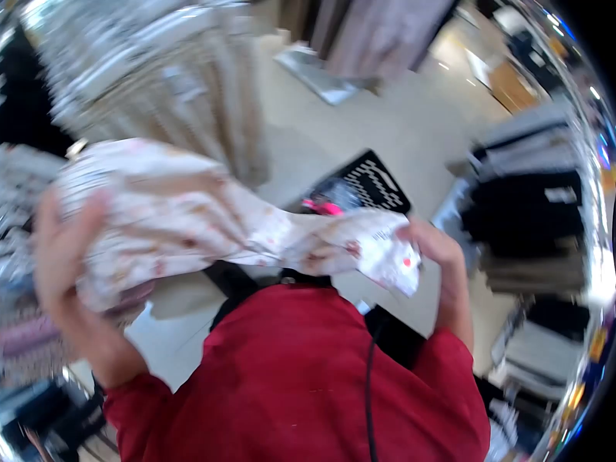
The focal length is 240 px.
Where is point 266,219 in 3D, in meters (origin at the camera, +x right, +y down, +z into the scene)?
(-0.095, -0.028, 0.544)

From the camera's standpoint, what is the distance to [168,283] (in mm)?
1158

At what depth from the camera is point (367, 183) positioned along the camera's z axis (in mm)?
1287

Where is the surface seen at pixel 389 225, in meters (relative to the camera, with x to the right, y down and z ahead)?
(0.116, -0.008, 0.322)

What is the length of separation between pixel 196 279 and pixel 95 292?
1.232m

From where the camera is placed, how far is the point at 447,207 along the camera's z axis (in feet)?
5.498

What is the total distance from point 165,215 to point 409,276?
322 millimetres

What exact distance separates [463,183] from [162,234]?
7.106 feet

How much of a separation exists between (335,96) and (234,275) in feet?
4.576

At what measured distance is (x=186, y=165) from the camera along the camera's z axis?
219 mm

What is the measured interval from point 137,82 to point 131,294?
98.7 centimetres

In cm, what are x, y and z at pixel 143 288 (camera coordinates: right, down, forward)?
(-82.1, 29.6, 95.8)

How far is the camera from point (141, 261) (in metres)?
0.223

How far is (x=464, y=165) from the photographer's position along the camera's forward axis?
1.714m

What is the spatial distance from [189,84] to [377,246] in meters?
0.383

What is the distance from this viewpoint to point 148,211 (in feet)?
0.604

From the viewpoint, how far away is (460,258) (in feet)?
0.992

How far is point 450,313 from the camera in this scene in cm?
31.7
